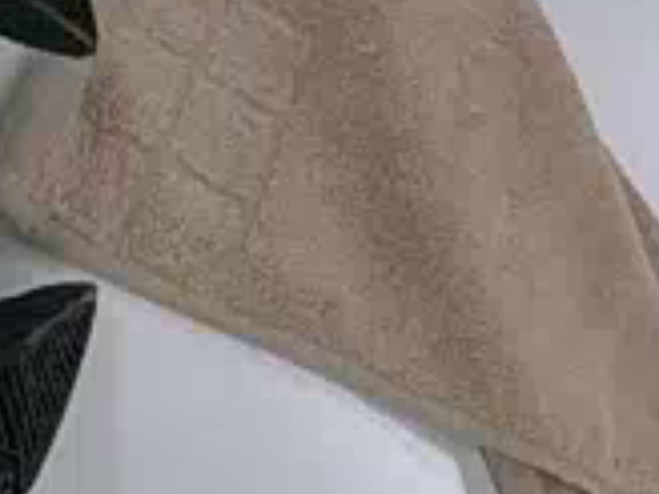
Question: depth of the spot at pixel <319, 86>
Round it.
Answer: 28 cm

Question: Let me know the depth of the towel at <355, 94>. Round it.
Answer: 28 cm

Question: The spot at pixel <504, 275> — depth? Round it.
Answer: 30 cm

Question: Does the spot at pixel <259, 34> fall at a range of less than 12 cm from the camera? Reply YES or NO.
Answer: NO

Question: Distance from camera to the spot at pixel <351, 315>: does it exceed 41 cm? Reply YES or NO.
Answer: NO

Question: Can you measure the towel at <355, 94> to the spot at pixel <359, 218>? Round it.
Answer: 4 cm

